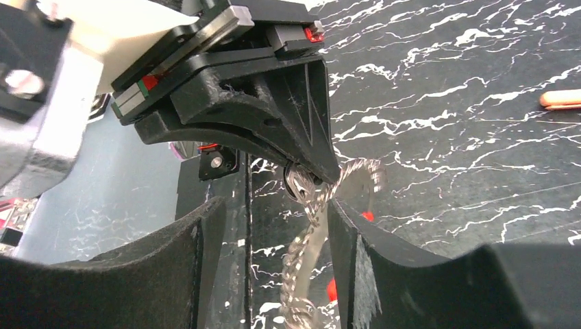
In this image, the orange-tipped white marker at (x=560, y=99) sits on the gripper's right.
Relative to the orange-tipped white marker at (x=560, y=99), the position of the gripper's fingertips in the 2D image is lower.
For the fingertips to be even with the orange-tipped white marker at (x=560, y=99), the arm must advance 6.6 inches.
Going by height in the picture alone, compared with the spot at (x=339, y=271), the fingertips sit higher.
